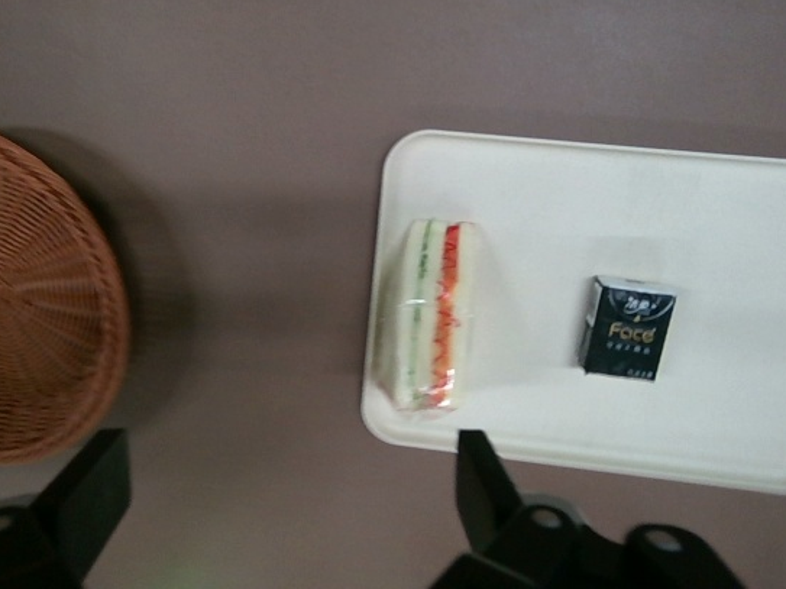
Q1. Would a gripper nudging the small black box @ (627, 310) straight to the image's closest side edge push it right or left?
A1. Right

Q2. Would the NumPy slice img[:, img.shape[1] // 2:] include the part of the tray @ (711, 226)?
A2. Yes

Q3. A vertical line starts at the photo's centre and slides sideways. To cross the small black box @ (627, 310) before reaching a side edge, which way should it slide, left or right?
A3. Right

